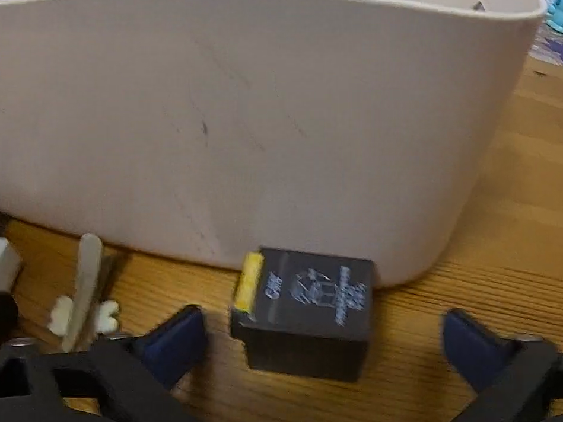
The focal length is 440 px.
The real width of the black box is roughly 4.2 centimetres.
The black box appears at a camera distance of 13.3 centimetres.
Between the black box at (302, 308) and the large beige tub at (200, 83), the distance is 7.2 centimetres.
